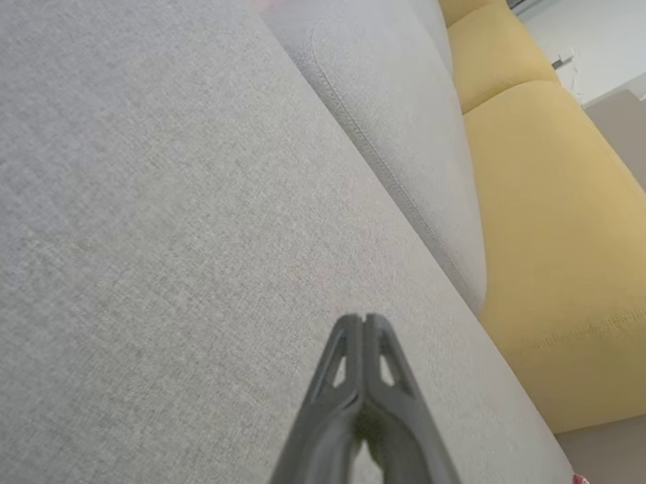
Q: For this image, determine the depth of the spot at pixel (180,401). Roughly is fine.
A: 17 cm
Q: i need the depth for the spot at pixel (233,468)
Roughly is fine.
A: 18 cm
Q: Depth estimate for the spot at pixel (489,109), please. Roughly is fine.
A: 151 cm
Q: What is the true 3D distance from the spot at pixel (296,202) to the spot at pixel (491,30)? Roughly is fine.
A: 222 cm
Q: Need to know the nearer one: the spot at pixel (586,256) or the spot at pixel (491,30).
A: The spot at pixel (586,256)
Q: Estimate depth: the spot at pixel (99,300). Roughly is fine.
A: 16 cm
